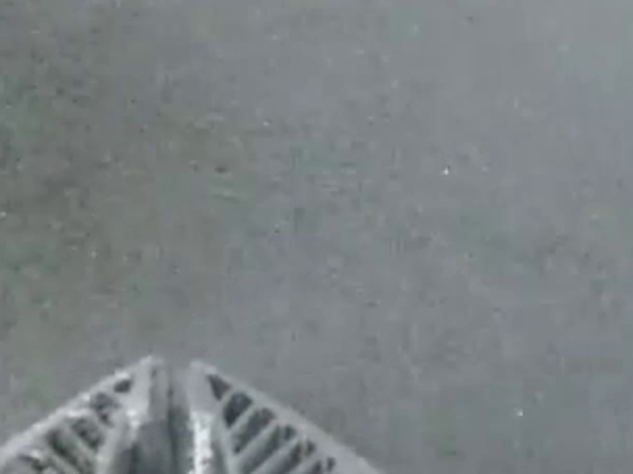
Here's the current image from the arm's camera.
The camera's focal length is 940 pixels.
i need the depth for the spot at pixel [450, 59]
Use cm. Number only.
28.0
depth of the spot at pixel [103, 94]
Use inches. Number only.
8.8
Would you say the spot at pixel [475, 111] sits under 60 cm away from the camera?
yes
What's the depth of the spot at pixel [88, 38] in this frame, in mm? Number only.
232
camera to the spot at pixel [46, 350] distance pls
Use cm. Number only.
18.6
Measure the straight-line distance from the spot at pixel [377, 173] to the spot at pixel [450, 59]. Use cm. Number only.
5.4
